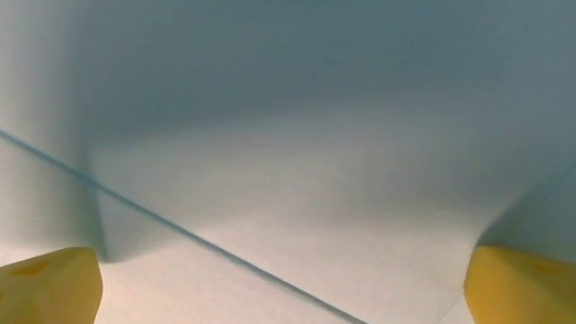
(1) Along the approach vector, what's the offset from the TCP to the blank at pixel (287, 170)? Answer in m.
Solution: 0.008m
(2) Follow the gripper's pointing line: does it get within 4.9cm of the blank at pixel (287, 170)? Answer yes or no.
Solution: yes
